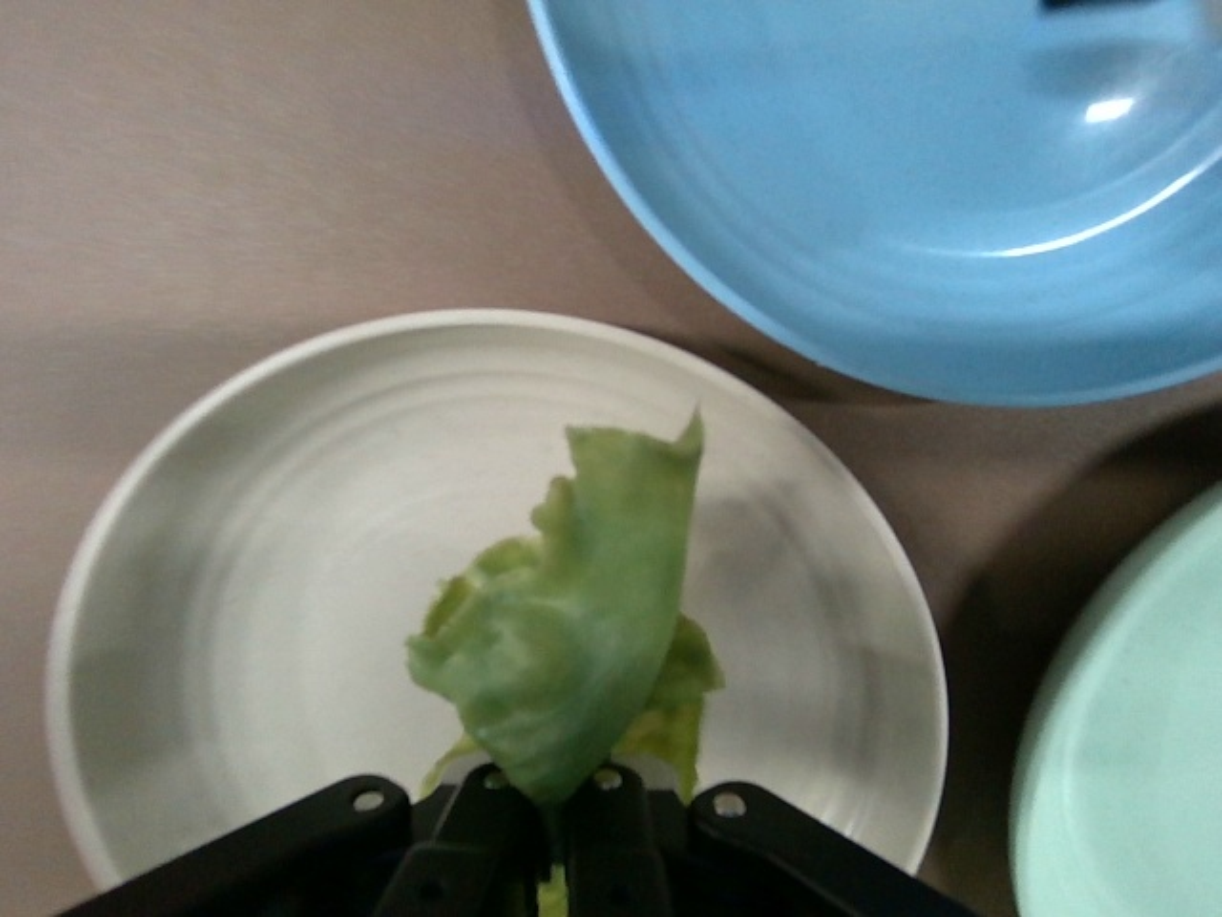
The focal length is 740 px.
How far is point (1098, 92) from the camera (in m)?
0.148
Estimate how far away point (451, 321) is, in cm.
14.5
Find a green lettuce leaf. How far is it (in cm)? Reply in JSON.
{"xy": [548, 639], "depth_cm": 11.2}
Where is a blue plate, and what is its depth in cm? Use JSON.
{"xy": [957, 199], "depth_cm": 15.3}
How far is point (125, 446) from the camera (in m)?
0.175
